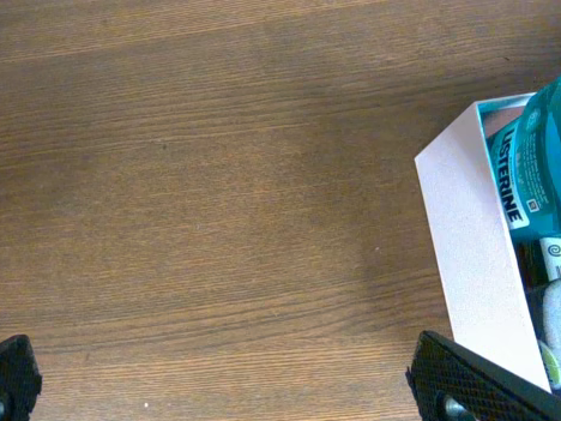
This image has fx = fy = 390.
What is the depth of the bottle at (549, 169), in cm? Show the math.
Real size ≈ 7.4 cm
Endpoints: (549, 85), (549, 235)
Size in pixels = 235 - 85 = 150 px
Depth = focal length · real size / size in pixels = 390 · 7.4 / 150 = 19.2 cm
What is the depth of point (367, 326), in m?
0.289
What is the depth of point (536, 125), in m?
0.192
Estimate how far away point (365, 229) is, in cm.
30.4
